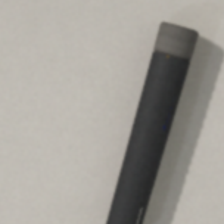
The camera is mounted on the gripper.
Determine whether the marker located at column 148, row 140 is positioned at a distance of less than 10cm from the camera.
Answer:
No.
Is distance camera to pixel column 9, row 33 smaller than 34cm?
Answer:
Yes.
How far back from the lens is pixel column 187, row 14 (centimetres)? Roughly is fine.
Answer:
21cm.
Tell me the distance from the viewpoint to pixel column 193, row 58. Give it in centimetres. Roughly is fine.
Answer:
21cm.
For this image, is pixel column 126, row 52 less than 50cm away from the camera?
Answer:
Yes.
